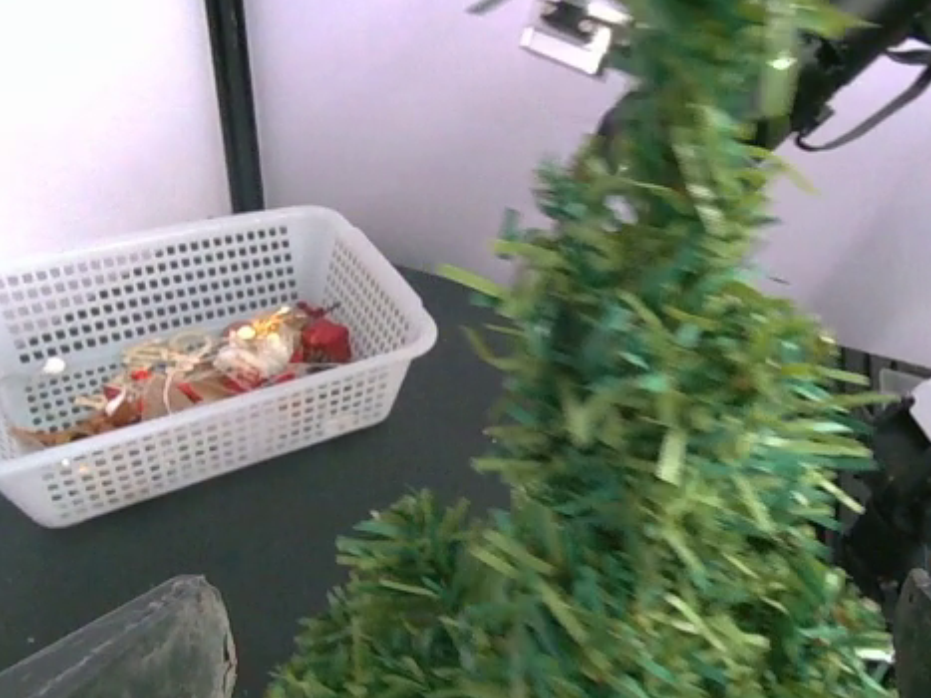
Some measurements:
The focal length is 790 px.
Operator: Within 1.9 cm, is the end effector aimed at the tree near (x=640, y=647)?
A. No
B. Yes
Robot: A. No
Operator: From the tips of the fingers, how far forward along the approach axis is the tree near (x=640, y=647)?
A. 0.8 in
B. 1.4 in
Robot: B. 1.4 in
